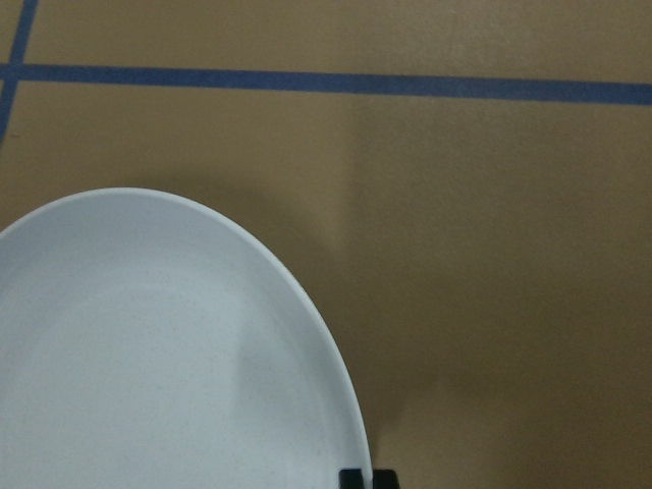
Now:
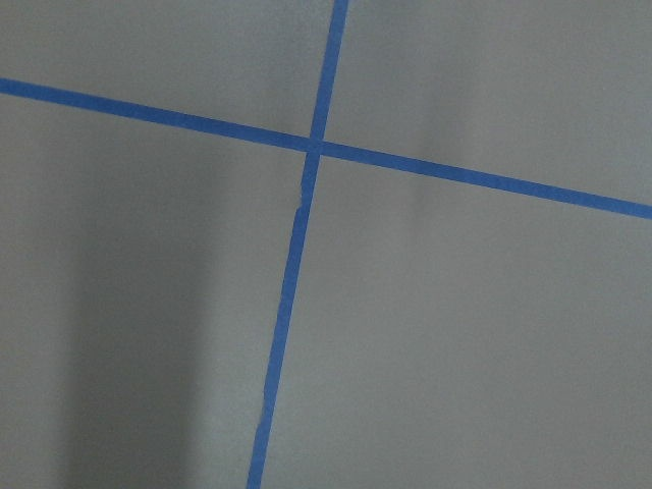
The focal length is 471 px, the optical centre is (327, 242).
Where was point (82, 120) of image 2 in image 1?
[453, 111]
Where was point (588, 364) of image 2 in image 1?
out of view
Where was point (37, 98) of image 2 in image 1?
[389, 90]
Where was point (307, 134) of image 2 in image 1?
out of view
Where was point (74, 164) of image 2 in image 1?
[447, 174]
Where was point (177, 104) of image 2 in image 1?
[595, 70]
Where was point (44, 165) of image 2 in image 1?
[403, 179]
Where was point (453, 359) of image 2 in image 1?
out of view
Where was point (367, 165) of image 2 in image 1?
out of view
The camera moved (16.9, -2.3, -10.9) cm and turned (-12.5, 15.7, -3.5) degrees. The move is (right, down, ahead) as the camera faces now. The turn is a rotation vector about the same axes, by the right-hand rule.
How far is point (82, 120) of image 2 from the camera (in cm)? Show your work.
Match in image 1: (453, 111)
Lens distortion: small
Without the rotation = (453, 111) rotated by (12.5, -15.7, 3.5) degrees = (337, 3)
Disparity in x = 337 - 82 = 255 px
Pixels from centre = 337 - 327 = 10 px
Depth = (focal length * move right - pixels from centre * move ahead) / disparity = (471 * 16.9 - 10 * (-10.9)) / 255 = (7959.9 - (-109)) / 255 = 8068.9 / 255 = 31.6 cm
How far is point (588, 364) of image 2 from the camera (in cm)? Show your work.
Match in image 1: out of view, so can't triangulate
Depth by eye: about 36.3 cm
